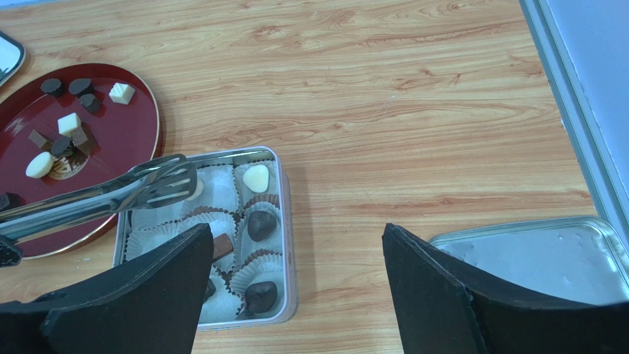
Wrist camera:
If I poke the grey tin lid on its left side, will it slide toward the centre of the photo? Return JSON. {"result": "no"}
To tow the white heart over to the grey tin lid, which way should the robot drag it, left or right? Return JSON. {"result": "right"}
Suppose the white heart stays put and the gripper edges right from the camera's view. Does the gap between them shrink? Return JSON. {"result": "no"}
